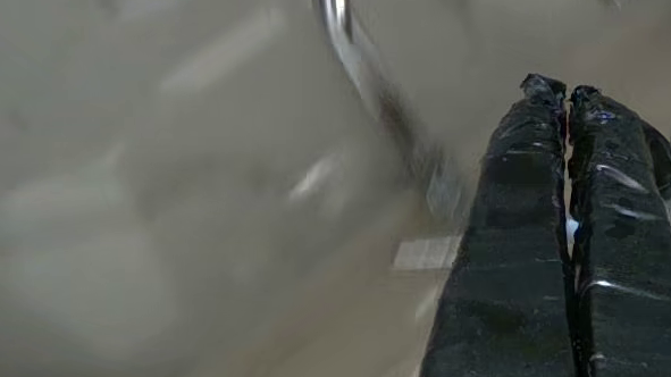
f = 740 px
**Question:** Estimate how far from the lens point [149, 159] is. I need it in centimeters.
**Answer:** 55.1 cm

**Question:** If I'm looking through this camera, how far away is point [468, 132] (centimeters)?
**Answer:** 64.7 cm

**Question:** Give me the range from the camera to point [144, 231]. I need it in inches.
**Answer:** 22.6 in

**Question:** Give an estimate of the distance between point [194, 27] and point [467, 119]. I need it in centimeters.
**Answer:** 24.2 cm

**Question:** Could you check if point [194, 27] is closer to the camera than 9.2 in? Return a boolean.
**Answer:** False

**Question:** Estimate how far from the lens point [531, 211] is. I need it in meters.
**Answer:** 0.098 m

